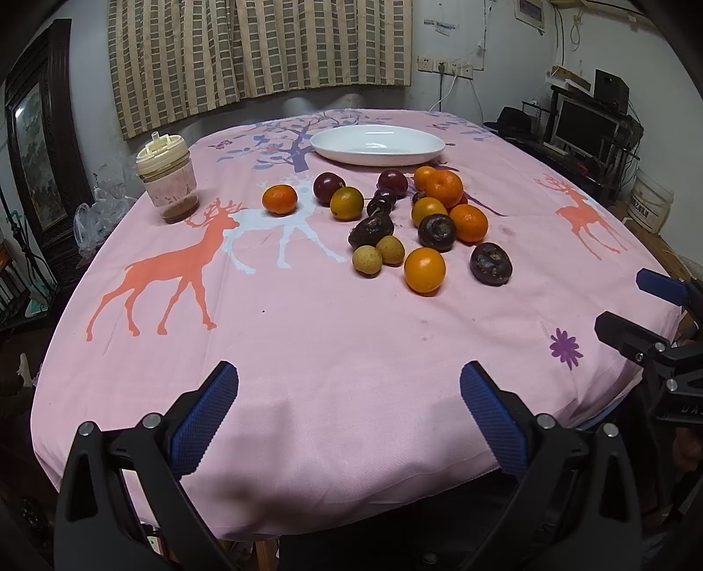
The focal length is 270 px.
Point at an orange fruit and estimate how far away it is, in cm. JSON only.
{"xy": [425, 268], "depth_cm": 20.5}
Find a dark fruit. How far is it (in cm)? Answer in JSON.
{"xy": [491, 266], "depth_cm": 21.6}
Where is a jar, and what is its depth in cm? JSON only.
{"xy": [164, 167], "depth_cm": 27.4}
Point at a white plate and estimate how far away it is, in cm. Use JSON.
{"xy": [367, 145], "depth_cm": 50.1}
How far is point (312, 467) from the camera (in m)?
0.12
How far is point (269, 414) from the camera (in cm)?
14.6
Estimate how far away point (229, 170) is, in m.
0.45
